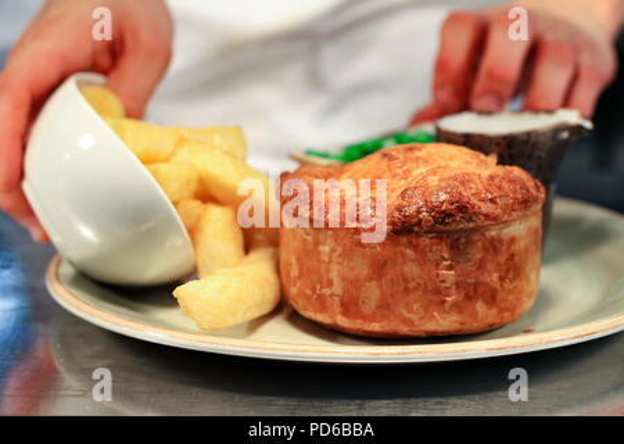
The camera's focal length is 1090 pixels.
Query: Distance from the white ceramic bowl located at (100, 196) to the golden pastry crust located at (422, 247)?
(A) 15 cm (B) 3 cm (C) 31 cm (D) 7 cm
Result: (A)
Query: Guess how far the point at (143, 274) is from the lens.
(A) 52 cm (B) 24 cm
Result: (A)
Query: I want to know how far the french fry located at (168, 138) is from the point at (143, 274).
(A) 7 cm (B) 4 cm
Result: (A)
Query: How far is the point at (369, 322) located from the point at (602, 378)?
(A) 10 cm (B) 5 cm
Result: (A)
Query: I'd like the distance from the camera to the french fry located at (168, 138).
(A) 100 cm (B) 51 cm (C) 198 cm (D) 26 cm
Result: (B)
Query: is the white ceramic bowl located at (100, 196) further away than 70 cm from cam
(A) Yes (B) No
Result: (B)
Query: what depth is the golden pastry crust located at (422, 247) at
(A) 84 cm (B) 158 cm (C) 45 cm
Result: (C)
